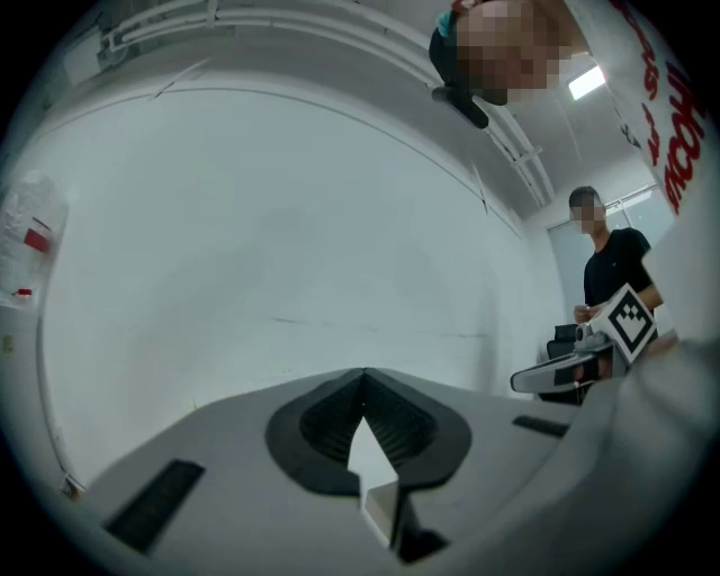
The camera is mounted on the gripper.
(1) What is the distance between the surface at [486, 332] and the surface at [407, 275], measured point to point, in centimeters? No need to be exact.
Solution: 56 cm
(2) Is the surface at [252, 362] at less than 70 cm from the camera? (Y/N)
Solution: Y
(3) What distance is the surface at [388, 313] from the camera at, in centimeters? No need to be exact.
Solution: 49 cm
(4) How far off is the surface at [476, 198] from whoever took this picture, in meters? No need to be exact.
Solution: 0.93 m
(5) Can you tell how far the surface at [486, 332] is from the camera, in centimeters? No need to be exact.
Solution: 71 cm
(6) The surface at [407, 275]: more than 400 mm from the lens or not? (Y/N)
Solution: Y
